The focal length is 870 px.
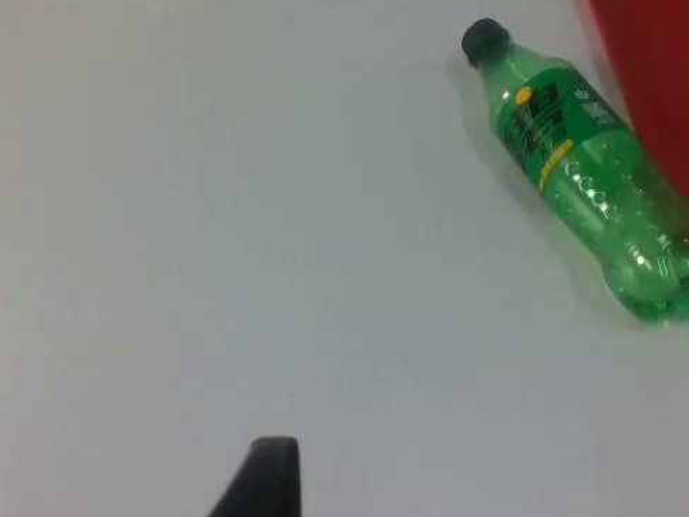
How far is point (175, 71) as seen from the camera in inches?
24.68

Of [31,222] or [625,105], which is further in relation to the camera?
[625,105]

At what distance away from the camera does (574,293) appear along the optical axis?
49.0 centimetres

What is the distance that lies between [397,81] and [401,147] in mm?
67

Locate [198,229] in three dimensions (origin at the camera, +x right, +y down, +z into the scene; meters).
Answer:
(-0.089, -0.018, 0.529)

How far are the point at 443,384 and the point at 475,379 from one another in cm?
1.7

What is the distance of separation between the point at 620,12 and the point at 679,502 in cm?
37.7

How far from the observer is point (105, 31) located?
0.66m

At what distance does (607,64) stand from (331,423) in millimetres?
337

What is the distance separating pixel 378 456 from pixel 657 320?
169 mm

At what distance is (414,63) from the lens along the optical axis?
0.63 meters

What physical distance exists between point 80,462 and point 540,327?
250 millimetres

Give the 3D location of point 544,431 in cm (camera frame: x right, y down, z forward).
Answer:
(9.9, 8.6, 43.7)

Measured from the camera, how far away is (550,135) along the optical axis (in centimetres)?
50.4

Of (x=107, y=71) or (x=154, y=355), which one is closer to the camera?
(x=154, y=355)

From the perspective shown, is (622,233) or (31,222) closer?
(622,233)

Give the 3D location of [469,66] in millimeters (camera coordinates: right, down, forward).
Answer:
(88, -136, 621)

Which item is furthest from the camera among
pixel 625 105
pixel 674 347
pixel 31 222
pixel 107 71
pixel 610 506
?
pixel 107 71

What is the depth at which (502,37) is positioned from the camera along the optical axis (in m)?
0.58

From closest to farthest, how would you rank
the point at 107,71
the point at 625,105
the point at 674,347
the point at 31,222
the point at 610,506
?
the point at 610,506
the point at 674,347
the point at 31,222
the point at 625,105
the point at 107,71

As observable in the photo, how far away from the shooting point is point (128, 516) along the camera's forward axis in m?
0.41

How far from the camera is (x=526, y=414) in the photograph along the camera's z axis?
44.3cm

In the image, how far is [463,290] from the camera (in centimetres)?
49.4
